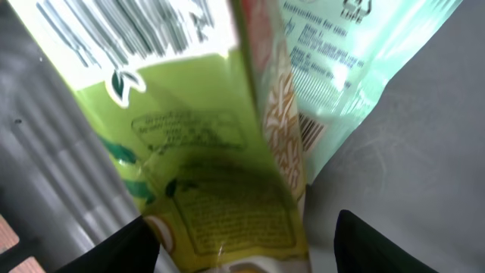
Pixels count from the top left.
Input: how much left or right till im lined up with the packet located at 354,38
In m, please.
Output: right 0.039 m
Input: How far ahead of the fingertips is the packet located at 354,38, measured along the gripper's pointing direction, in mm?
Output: about 20 mm
